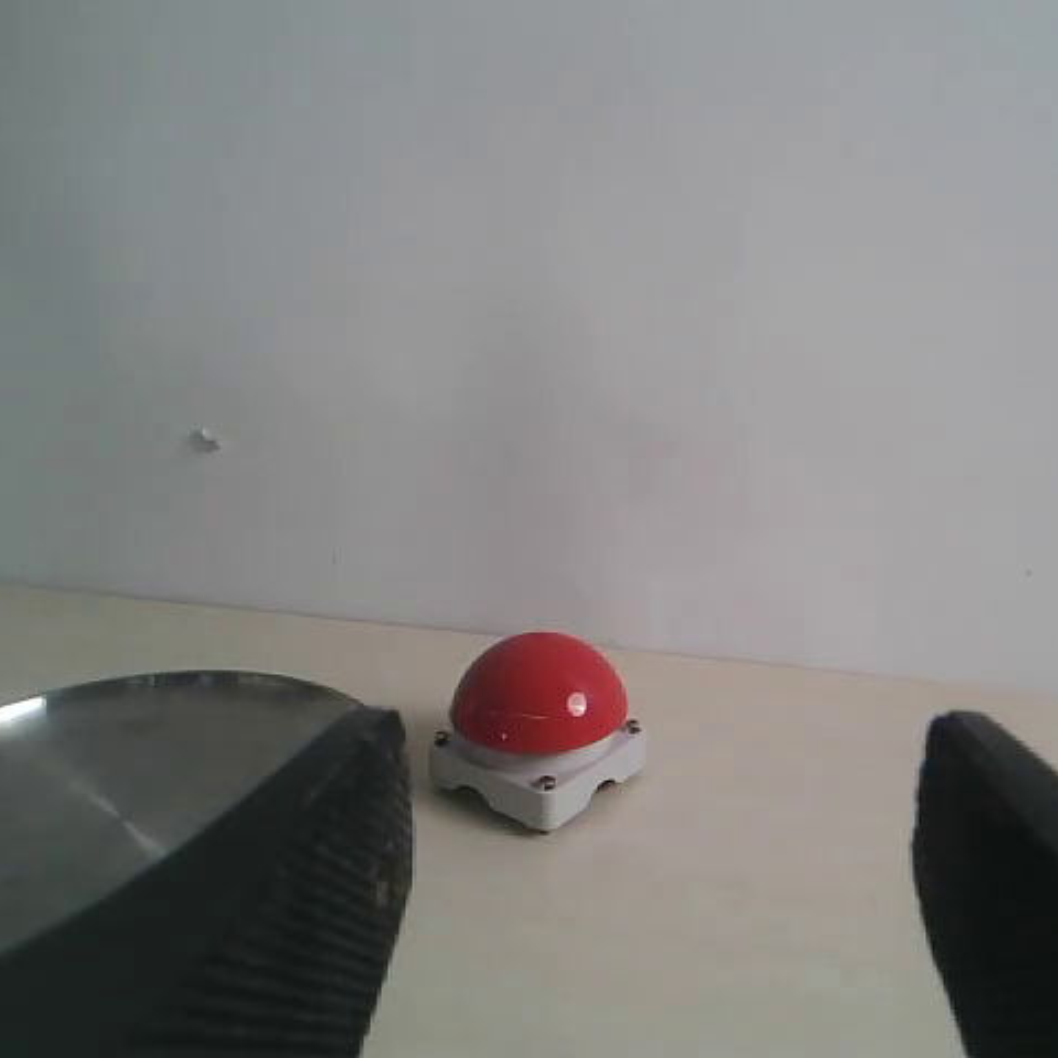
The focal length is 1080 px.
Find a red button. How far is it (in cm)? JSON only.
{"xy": [538, 693], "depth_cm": 52.6}
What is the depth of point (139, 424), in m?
0.752
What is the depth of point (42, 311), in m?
0.740
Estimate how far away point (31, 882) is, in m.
0.478
